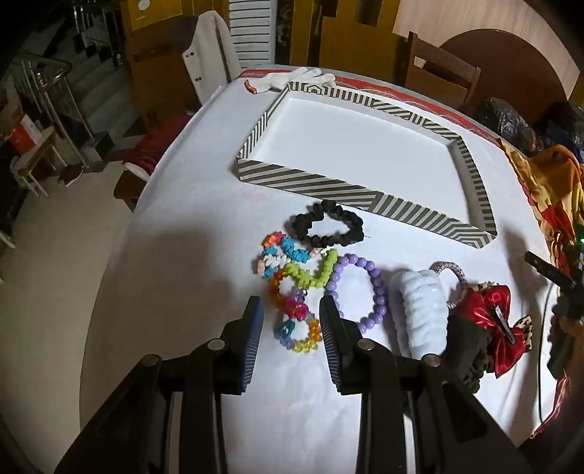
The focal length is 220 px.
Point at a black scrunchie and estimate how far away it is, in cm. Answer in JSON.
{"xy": [303, 222], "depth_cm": 21.2}
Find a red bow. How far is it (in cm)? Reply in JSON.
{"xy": [477, 305], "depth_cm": 16.5}
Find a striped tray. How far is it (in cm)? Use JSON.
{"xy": [254, 171], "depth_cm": 22.5}
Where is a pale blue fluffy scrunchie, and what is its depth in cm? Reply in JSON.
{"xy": [416, 295], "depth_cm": 16.0}
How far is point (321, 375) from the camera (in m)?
0.16
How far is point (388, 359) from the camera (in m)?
0.07
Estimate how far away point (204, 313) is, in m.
0.18
